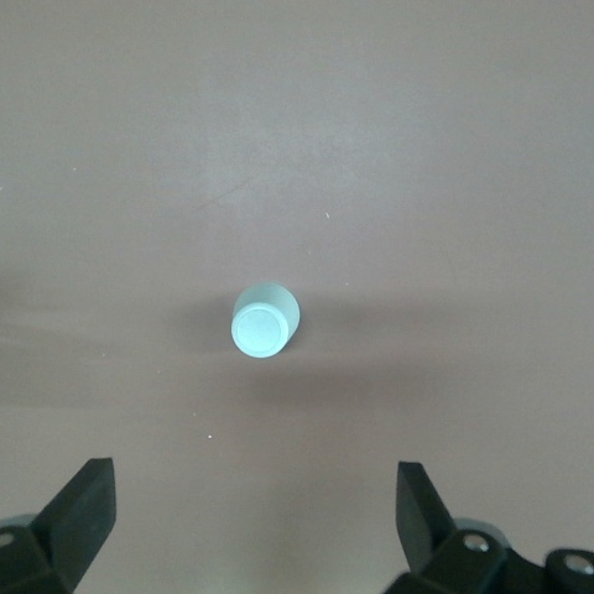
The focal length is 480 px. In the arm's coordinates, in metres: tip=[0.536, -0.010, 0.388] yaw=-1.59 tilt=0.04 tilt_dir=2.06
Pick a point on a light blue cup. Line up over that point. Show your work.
Light blue cup: pixel (266, 318)
Where the gripper would land: (291, 310)
Offset right in the picture ≈ -0.023 m
Offset up in the picture ≈ -0.001 m
Picture right, in the arm's axes = (cos(yaw), sin(yaw)) = (cos(-1.59), sin(-1.59)) = (-0.019, -1.000)
Picture up, in the arm's axes = (-sin(yaw), cos(yaw)) = (1.000, -0.019)
Move = offset right × picture right + offset up × picture up = -0.023 × (-0.019, -1.000) + (-0.001) × (1.000, -0.019) = (-0.001, 0.023) m
Target = tip + move = (0.536, -0.010) + (-0.001, 0.023) = (0.535, 0.013) m
Length of the move = √((-0.001)² + 0.023²) = 0.023 m
Lined up before the move (within 0.02 m)? 0.023 ≥ 0.02, so no
